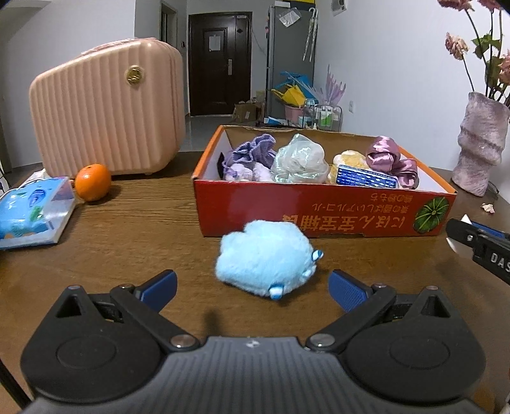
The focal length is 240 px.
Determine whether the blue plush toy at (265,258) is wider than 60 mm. yes
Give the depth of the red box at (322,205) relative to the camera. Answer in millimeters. Estimated at 235 mm.
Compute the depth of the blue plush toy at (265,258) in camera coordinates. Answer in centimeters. Roughly 18.8 cm.
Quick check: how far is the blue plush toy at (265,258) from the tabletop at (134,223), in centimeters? About 18.7 cm, straight-line.
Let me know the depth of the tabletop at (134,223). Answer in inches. Somewhere near 11.0 in.
